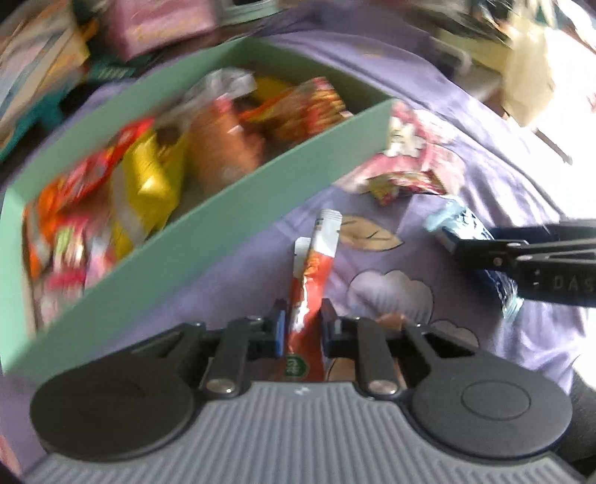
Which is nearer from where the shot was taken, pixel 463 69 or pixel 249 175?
pixel 249 175

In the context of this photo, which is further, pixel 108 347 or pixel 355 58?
pixel 355 58

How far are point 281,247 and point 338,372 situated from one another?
0.094m

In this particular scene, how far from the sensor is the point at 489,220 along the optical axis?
19.9 centimetres

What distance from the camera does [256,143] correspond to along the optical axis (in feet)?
0.751

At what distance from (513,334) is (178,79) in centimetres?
42.9

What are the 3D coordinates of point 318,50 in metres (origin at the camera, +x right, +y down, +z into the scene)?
(0.027, -0.295, 0.360)

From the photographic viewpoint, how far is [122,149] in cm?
24.1

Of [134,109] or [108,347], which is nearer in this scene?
[108,347]

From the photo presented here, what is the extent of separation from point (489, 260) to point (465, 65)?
47.0cm

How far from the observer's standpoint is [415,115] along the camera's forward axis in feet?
0.888

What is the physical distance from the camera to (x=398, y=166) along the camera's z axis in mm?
233

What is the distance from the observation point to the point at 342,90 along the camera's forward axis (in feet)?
0.777

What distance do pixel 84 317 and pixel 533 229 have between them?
30.7cm

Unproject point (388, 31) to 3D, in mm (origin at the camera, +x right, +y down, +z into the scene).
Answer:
(163, -388, 391)

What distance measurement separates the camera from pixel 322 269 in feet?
0.486

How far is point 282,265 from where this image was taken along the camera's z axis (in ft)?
0.624

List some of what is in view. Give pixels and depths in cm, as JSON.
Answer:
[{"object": "yellow bag", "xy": [152, 182], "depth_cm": 18.6}, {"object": "green box", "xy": [223, 223], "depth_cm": 17.0}, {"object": "orange snack pack", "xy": [311, 282], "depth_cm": 14.3}]
